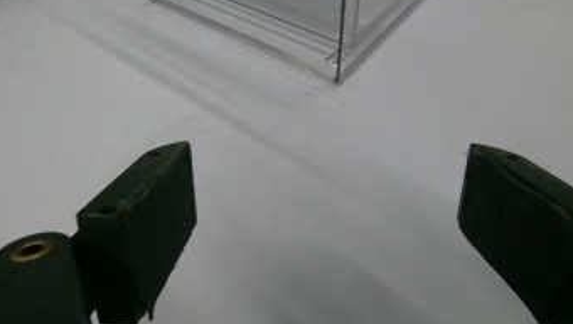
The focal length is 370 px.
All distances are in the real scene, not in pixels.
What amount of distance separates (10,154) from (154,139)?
68 millimetres

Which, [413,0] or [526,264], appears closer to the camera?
[526,264]

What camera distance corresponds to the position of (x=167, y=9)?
0.245 m

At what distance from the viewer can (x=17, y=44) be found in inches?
9.04

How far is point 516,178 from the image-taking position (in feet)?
0.253

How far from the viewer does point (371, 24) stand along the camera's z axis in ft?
0.704

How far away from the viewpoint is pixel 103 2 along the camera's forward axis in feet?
0.838

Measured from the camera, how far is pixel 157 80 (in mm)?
202

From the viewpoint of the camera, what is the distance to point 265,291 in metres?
0.132

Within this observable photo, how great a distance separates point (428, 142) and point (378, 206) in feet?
0.140

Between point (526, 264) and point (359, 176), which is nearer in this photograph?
point (526, 264)

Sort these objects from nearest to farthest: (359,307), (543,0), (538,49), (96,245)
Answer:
1. (96,245)
2. (359,307)
3. (538,49)
4. (543,0)

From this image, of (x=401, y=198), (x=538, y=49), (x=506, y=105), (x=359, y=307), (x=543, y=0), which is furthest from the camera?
(x=543, y=0)

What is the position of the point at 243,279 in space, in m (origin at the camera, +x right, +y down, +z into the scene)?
(-0.016, 0.042, 0.135)

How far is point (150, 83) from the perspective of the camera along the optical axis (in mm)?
201

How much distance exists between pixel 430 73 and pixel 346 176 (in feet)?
0.271

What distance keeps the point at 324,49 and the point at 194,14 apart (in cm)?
9.3

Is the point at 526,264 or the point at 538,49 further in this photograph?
the point at 538,49

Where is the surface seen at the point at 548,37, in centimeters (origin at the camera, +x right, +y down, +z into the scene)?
(15.4, -7.3, 20.7)

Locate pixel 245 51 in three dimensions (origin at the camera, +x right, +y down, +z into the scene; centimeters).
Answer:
(-2.4, -6.5, 21.3)

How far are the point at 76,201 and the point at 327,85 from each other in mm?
130

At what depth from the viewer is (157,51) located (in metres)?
0.218

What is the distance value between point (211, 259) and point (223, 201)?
25mm
